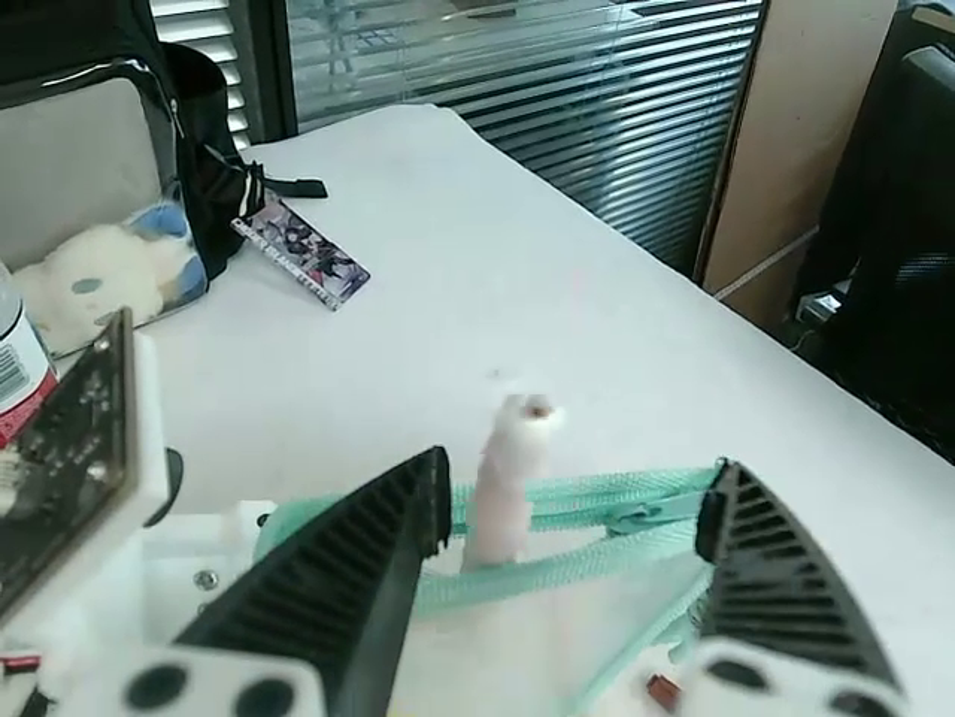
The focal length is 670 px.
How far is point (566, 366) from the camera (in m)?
0.494
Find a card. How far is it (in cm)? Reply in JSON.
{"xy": [300, 254], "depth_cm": 52.0}
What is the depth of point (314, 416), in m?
0.437
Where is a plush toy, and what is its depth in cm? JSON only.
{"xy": [90, 269], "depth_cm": 41.4}
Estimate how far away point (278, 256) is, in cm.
51.0
